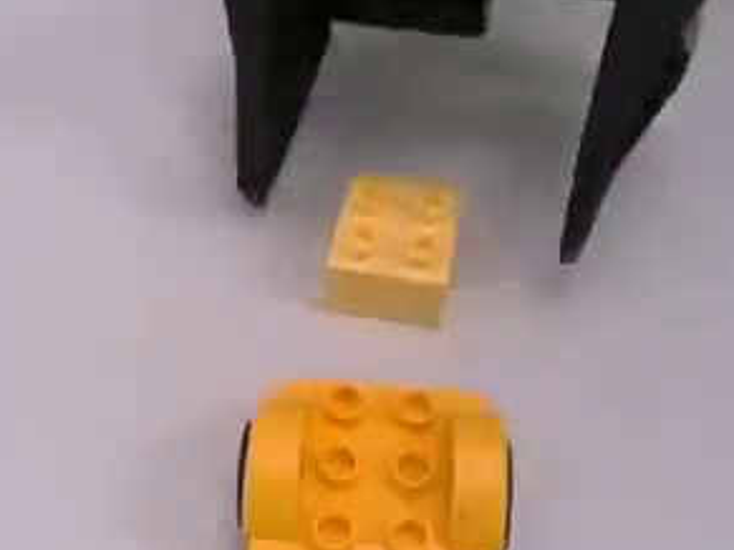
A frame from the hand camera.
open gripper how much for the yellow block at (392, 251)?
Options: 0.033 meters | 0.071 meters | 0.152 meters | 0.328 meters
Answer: 0.033 meters
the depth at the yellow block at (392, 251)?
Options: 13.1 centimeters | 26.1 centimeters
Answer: 26.1 centimeters
